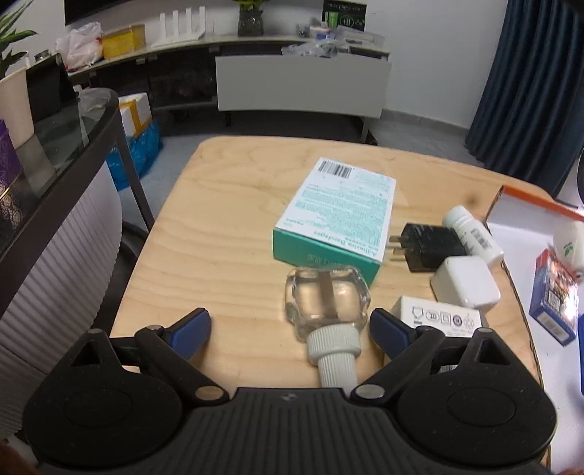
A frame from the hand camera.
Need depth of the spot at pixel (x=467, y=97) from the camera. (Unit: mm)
1162 millimetres
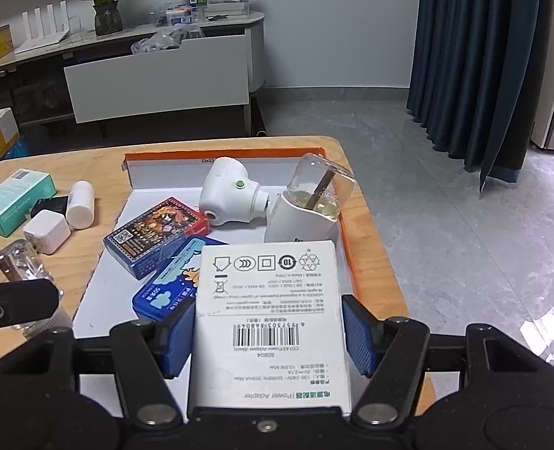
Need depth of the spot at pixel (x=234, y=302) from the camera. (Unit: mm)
126 millimetres
